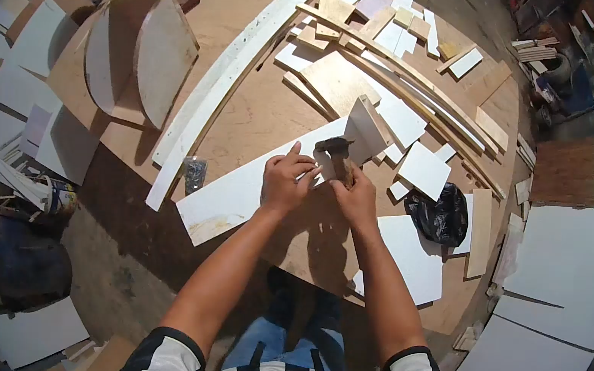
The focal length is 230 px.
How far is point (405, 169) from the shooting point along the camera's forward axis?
0.603 meters

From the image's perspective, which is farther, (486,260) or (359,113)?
(486,260)

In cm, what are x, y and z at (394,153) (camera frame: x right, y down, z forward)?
(27.6, -8.9, 61.6)

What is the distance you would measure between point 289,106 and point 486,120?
2.352 feet

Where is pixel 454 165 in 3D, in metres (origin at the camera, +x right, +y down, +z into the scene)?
(0.497, -0.062, 0.613)

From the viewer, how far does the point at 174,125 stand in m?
0.620

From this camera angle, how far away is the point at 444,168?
592 mm

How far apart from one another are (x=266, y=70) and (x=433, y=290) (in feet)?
2.726

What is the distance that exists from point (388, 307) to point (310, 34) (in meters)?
0.729

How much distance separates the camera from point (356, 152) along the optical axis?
19.93 inches

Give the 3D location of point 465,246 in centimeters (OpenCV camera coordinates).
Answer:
(53.8, 20.0, 58.5)

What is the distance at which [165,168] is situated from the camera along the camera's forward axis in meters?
0.589

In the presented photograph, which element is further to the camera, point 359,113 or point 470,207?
point 470,207

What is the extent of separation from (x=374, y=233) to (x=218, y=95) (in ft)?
1.787

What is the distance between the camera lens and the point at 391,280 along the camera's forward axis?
1.187ft

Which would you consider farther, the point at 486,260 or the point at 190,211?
the point at 486,260

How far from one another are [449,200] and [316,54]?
591 mm

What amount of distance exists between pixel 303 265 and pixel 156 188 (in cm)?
46.5

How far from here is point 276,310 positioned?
1.076 meters

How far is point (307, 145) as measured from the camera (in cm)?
50.4

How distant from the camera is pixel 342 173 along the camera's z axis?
45.6 centimetres
